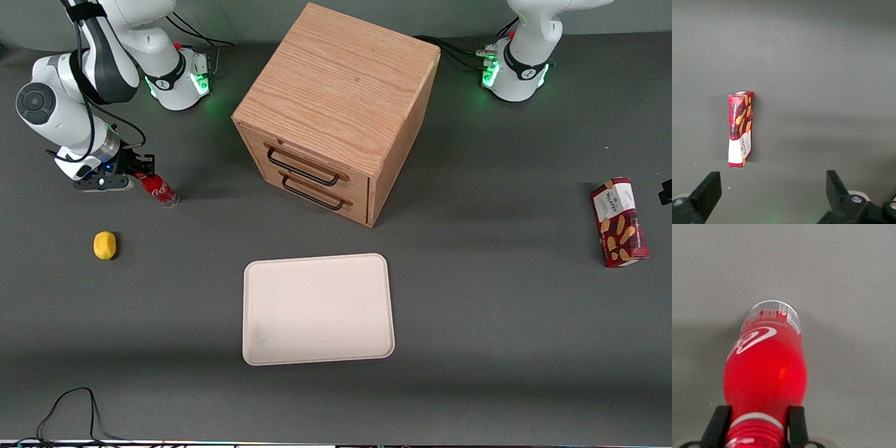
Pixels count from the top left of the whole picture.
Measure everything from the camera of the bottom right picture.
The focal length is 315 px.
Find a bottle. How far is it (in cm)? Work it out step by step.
Location: (764, 372)
Endpoints: (726, 401), (802, 402)
Span in the image = √((802 − 726)² + (402 − 401)²) = 76 px
Physical span ≈ 3.8 cm
Distance from the camera = focal length × physical span ÷ span in the image = 315 × 3.8 ÷ 76 = 15.8 cm
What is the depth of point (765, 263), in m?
0.281
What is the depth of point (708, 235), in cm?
27.4
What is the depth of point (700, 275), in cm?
28.3
